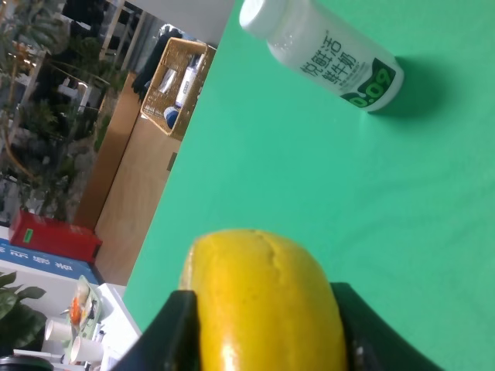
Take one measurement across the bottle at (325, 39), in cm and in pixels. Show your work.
Actual size: about 5.2 cm
Edges: (301, 74), (340, 19)
Size in pixels = sqrt((340 - 301)^2 + (74 - 19)^2) = 67 px
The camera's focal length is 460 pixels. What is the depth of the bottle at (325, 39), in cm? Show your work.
Distance = focal length * actual size / size in pixels = 460 * 5.2 / 67 = 35.7 cm
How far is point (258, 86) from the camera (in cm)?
63.7
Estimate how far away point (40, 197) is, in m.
3.704
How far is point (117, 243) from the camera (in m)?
2.957
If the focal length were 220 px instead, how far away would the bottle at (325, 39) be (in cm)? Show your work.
Distance = focal length * actual size / size in pixels = 220 * 5.2 / 67 = 17.1 cm
